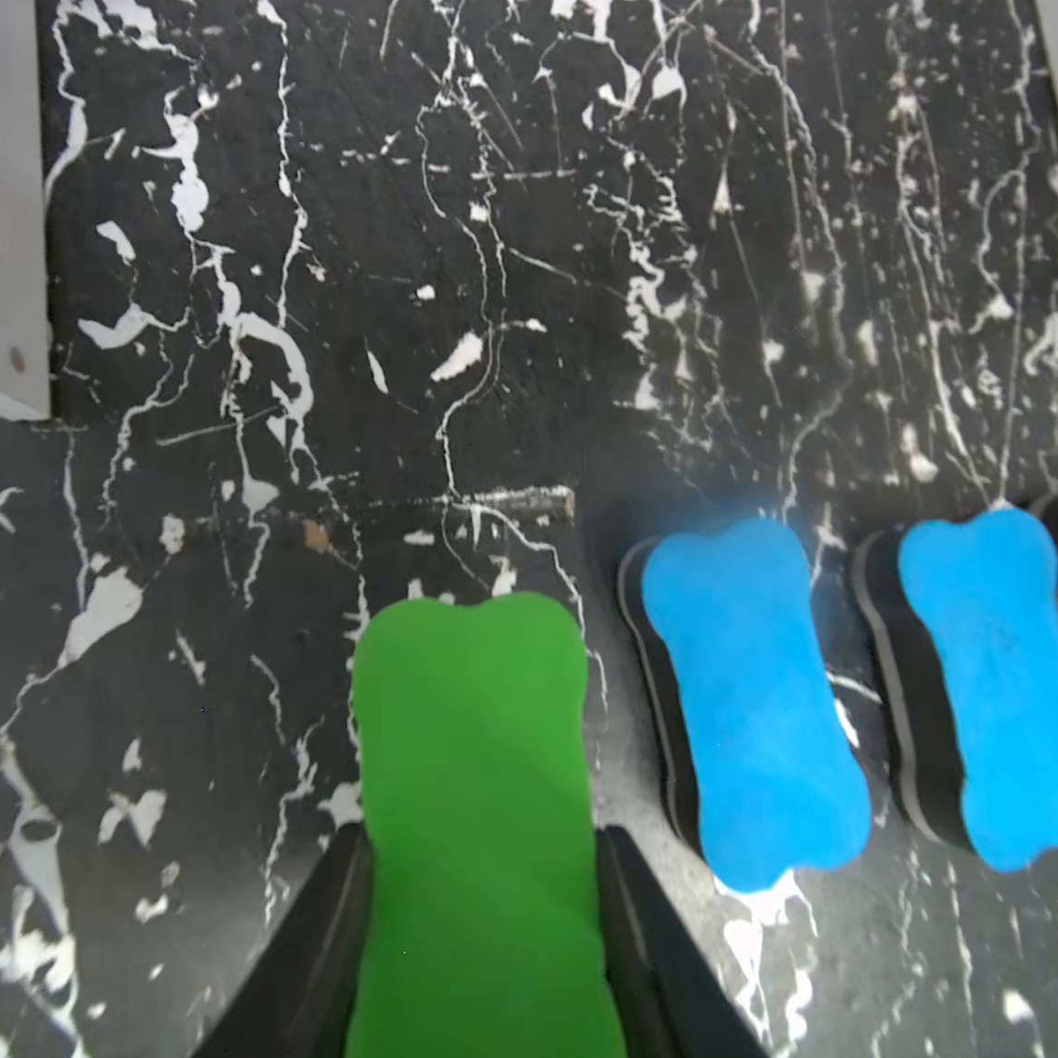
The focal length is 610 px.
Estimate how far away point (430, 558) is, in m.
0.146
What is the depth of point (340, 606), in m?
0.143
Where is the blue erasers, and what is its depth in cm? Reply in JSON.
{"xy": [753, 699], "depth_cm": 13.1}
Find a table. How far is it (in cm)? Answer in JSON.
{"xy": [295, 260], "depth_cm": 14.9}
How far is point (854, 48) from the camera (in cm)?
16.8
